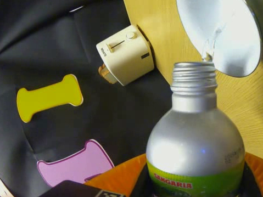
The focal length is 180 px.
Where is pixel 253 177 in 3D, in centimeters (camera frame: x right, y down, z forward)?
(6.6, 6.1, 8.1)

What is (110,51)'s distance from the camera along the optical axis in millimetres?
529

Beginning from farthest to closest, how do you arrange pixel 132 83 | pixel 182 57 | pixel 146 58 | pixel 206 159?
pixel 132 83 → pixel 146 58 → pixel 182 57 → pixel 206 159

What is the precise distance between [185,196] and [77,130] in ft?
1.797

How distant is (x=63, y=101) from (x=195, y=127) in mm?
636

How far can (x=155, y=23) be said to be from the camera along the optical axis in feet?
1.282

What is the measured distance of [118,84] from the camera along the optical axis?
2.178 feet

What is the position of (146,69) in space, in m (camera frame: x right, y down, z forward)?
(0.053, -0.117, 0.643)

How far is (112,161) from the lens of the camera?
0.520m

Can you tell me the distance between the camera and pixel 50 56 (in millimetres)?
769

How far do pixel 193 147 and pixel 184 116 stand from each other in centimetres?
2.0

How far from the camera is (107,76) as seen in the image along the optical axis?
24.14 inches

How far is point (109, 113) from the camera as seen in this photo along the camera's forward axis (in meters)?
0.609

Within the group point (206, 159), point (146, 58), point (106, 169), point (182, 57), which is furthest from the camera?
point (146, 58)

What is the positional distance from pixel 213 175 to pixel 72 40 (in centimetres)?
84.7

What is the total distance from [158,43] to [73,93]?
0.393m

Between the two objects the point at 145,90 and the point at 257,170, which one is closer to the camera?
the point at 257,170

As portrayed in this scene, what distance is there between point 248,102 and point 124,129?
0.414 meters

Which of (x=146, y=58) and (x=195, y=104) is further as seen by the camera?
(x=146, y=58)

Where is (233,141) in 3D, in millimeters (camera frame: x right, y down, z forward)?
(52, 29, 83)

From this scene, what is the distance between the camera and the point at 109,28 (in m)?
0.758

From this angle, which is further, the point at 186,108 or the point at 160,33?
the point at 160,33

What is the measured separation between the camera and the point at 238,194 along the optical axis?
0.286 feet
